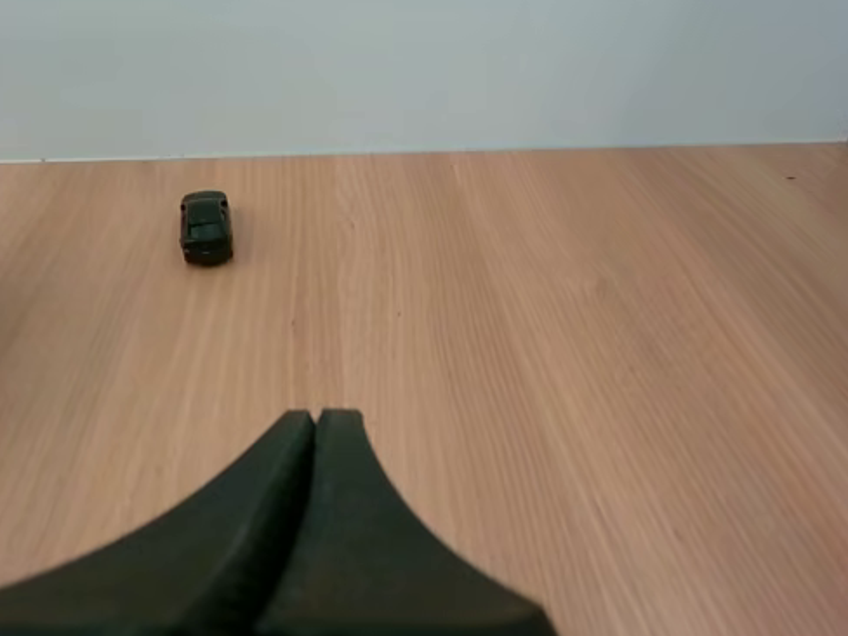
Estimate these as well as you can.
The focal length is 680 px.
Suppose a toy car drives from the car straight to the photo's left side. Does it have to cross the middle of the photo?

No.

Between saying the car is on the photo's right and saying it is on the photo's left, which is accurate, the second or the first?

The second.

